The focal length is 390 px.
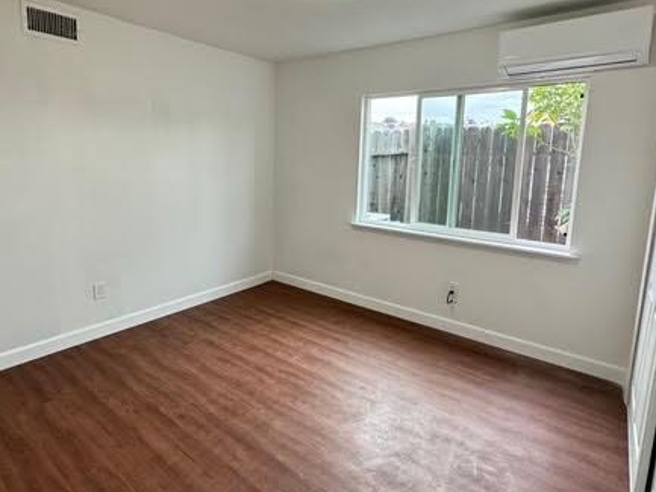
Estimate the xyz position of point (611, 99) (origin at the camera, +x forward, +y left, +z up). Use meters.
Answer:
(2.52, -1.78, 0.94)

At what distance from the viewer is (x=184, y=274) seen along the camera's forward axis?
11.9ft

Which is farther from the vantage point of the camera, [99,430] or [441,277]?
[441,277]

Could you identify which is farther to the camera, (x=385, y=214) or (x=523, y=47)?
(x=385, y=214)

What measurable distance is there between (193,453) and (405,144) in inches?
112

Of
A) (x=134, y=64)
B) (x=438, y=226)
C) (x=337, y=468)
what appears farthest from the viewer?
(x=438, y=226)

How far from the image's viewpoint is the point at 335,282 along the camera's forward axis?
161 inches

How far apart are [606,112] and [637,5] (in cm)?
63

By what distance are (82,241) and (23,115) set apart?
3.11ft

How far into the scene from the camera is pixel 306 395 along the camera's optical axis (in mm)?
2495

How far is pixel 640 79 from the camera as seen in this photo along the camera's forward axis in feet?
7.90

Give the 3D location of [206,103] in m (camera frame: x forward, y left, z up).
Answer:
(3.47, 1.14, 1.34)

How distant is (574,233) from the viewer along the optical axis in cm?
279

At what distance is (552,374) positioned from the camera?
2880mm

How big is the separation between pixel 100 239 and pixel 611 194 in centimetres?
360

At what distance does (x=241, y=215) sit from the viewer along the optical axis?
4085 millimetres

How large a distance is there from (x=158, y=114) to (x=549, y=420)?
11.3ft

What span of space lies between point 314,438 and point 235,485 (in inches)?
18.4

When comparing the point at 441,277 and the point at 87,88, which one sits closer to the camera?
the point at 87,88

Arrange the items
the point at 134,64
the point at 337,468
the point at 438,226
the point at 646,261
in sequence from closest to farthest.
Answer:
the point at 337,468 < the point at 646,261 < the point at 134,64 < the point at 438,226

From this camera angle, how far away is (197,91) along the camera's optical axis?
11.1 feet

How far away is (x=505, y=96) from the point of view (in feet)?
9.78

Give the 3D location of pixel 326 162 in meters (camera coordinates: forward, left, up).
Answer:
(3.92, 0.03, 0.86)
